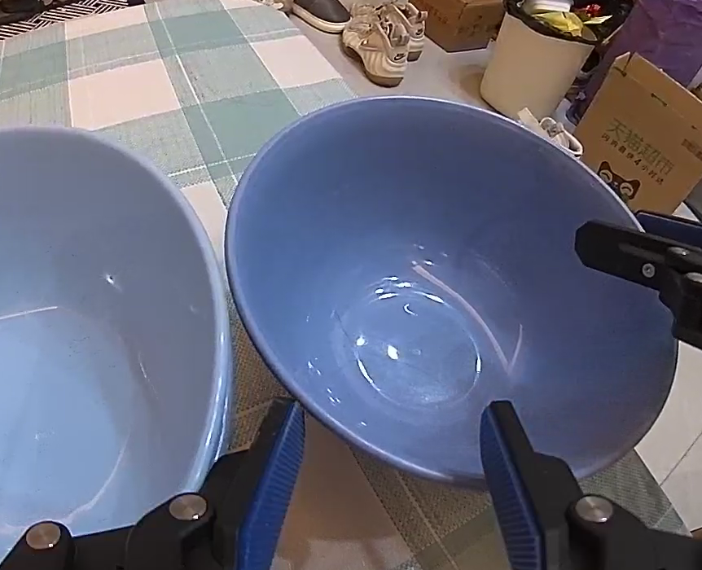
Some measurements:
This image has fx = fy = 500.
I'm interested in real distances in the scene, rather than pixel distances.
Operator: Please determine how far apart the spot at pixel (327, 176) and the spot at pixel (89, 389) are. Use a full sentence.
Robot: The estimated distance from the spot at pixel (89, 389) to the spot at pixel (327, 176) is 15.9 centimeters.
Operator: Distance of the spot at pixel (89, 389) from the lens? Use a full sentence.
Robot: From where the picture was taken, the spot at pixel (89, 389) is about 22.0 centimeters away.
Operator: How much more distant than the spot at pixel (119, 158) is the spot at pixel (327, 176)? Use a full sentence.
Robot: Relative to the spot at pixel (119, 158), the spot at pixel (327, 176) is further back by 6.7 centimeters.
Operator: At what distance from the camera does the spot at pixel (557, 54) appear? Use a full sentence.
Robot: The z-distance from the camera to the spot at pixel (557, 54) is 125.7 centimeters.
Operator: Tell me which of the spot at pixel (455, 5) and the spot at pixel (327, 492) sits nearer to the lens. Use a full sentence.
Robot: Out of the spot at pixel (455, 5) and the spot at pixel (327, 492), closest to the camera is the spot at pixel (327, 492).
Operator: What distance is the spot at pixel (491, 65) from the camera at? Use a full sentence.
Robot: The depth at the spot at pixel (491, 65) is 149.1 centimeters.
